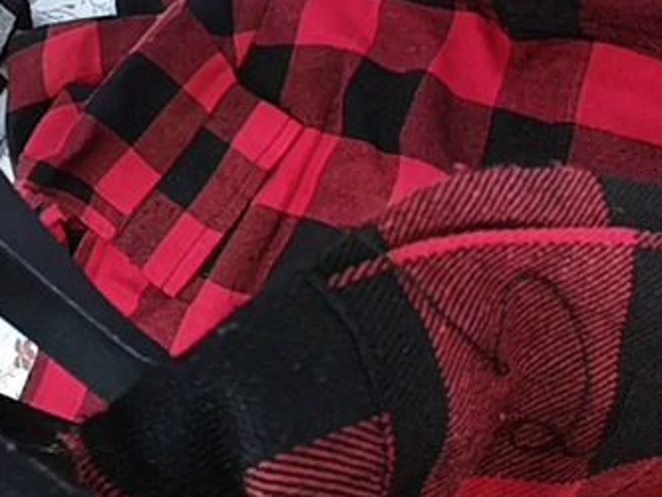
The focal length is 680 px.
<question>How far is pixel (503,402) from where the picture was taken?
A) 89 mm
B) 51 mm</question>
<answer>A</answer>
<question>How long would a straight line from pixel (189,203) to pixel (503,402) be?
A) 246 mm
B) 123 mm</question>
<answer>A</answer>
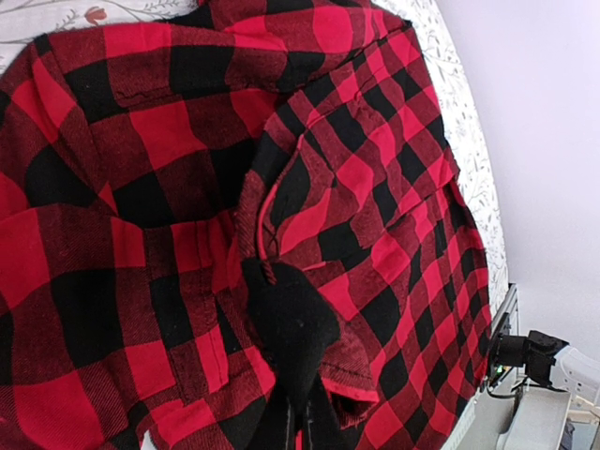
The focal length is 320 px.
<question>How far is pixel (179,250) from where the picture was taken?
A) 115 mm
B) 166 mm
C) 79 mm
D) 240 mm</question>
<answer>B</answer>
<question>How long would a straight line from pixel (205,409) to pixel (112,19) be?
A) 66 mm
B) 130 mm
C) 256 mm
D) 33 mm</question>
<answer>C</answer>
